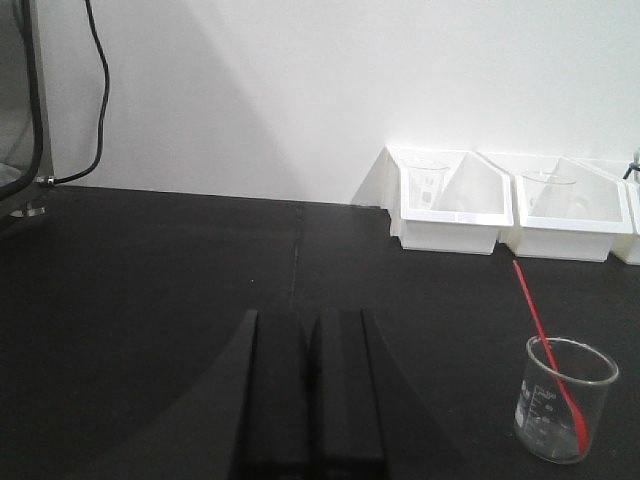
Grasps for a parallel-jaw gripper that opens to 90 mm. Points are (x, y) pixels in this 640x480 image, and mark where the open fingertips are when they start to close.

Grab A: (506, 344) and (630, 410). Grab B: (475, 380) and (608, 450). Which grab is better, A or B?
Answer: A

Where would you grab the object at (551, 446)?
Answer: [[507, 352], [631, 395]]

